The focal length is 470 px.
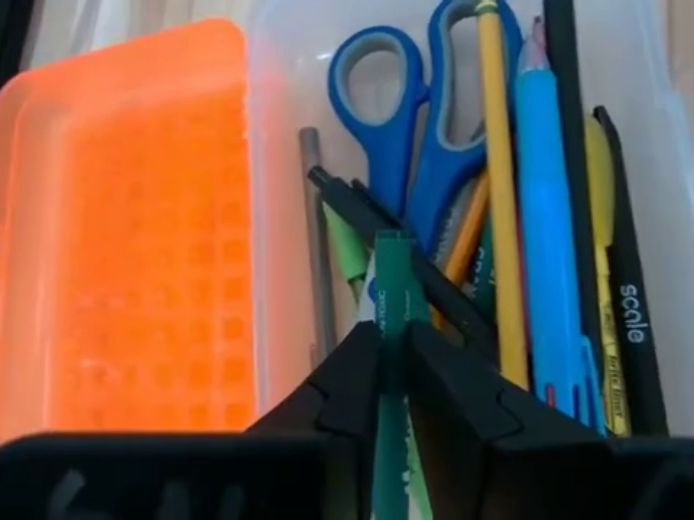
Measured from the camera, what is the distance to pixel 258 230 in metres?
0.167

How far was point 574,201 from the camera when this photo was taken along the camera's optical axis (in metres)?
0.144

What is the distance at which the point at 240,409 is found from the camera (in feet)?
0.629

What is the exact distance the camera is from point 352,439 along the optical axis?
0.057 meters

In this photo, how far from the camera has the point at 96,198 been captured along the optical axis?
0.236 meters

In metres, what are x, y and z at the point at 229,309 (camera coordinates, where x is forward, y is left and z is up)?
(0.202, 0.051, -0.022)

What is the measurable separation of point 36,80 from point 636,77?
0.265 m

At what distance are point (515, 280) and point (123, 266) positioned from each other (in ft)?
0.588

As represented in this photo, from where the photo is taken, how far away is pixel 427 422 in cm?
8.2

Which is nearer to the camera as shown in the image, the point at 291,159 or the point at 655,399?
the point at 655,399

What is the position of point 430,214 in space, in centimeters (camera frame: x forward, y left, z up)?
(16.3, -2.9, 1.6)

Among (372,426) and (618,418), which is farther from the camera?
(618,418)

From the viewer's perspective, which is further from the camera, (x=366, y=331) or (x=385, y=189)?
(x=385, y=189)

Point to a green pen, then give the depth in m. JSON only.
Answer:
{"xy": [391, 312], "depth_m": 0.091}

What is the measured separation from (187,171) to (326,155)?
7.1cm

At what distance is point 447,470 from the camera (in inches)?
2.86

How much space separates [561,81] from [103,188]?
21.1 centimetres

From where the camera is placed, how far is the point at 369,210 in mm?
165
